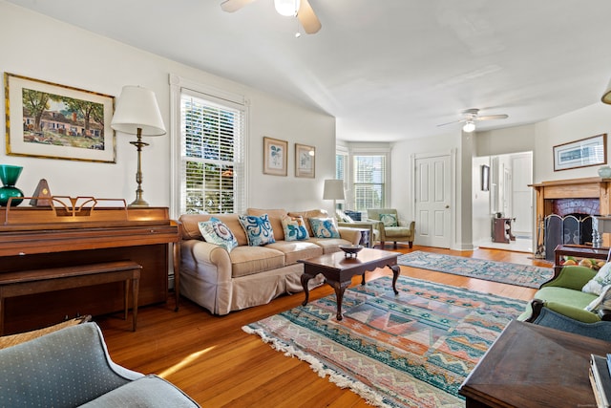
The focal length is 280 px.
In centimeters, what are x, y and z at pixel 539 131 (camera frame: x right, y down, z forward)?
(450, -139, 542)

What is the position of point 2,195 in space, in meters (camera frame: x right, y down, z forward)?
(-2.13, -0.06, 1.99)

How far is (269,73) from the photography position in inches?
135

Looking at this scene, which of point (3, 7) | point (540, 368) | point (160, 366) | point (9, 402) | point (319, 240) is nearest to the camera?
point (9, 402)

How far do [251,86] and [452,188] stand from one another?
4755mm

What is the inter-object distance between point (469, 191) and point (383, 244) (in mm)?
2137

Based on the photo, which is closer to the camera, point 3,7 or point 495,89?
point 3,7

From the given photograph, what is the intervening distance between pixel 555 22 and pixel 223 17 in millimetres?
2819

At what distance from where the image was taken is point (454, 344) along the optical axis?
201 centimetres

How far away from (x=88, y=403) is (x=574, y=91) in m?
5.72

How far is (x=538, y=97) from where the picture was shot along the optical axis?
4.16m

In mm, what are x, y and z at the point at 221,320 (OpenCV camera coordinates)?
(-730, 1007, 2443)

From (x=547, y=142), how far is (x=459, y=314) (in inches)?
183

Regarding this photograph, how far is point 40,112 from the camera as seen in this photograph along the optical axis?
7.88 feet

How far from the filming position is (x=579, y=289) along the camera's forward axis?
199cm

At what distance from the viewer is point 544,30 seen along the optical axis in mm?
2516

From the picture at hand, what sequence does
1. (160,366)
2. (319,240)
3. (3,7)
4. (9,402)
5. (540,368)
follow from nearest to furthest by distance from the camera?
(9,402) → (540,368) → (160,366) → (3,7) → (319,240)

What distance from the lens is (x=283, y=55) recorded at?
119 inches

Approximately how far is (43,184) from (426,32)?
3.44 metres

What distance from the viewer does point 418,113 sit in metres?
4.93

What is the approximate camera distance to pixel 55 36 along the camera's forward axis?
247 centimetres

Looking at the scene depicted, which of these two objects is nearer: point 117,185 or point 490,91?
point 117,185

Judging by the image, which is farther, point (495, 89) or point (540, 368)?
point (495, 89)
